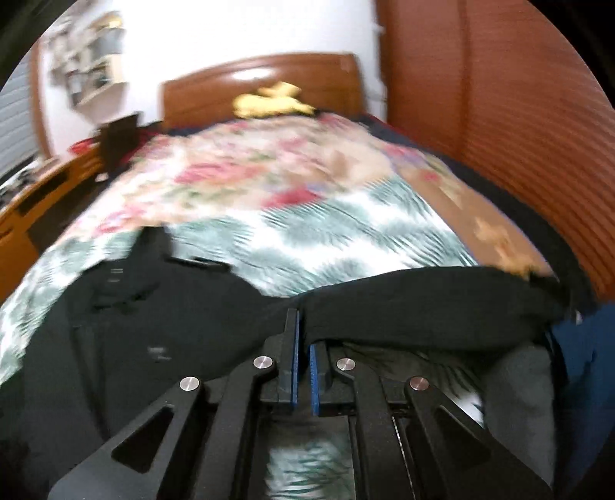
How far is the spot at pixel x=203, y=72 located from the yellow plush toy at x=273, y=101? Use cm. Not visible? Then just say 'n/a'.
=> ~65.0cm
What is the distance between the camera and the spot at pixel x=204, y=179? Use cm.
=> 69.4cm, roughly.
The spot at pixel x=373, y=117 — depth? Use cm.
=> Depth: 123.8cm.
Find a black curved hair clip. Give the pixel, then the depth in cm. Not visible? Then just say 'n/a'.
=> n/a
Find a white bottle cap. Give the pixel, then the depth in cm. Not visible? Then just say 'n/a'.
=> n/a
